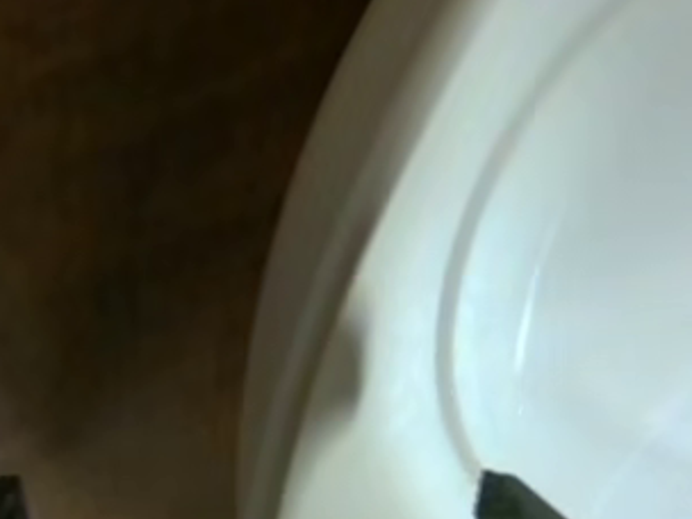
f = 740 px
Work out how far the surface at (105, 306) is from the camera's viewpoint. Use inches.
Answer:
3.6 inches
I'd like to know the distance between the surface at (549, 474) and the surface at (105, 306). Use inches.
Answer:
3.1 inches
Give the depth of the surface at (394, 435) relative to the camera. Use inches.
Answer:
4.2 inches
